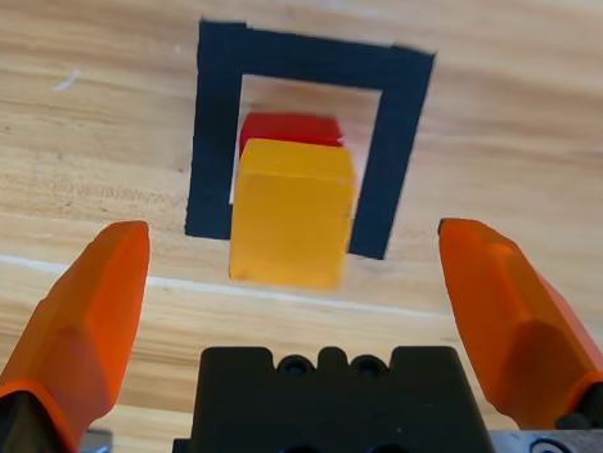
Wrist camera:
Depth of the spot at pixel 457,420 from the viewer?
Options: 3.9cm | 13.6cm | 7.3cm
7.3cm
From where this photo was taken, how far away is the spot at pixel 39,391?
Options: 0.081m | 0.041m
0.081m
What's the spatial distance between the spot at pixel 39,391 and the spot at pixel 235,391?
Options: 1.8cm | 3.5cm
3.5cm
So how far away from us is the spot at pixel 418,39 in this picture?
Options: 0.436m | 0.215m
0.215m
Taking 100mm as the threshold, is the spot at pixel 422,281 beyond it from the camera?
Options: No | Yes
Yes
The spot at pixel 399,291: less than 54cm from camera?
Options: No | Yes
Yes
